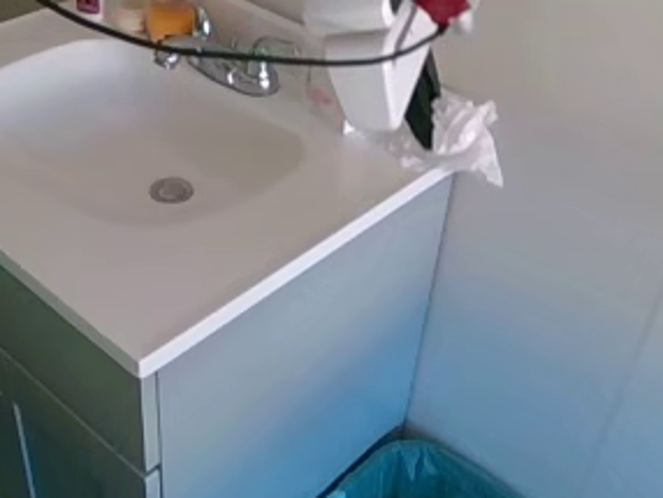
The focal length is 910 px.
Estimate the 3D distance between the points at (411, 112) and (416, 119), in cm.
0.9
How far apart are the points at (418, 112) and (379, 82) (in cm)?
12.6
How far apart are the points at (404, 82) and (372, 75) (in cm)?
5.2
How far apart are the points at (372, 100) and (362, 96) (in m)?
0.007
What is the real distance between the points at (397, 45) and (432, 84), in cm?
9.8
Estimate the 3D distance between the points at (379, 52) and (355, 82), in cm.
2.9
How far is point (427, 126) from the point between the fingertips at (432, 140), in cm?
2.8
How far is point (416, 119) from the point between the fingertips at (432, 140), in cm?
3.7
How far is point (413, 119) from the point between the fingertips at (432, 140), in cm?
3.7
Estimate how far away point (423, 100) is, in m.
0.727
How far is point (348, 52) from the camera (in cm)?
62.3
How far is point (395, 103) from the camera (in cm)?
64.9
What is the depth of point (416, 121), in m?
0.751
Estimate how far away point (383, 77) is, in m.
0.622
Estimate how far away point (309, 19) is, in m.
0.623
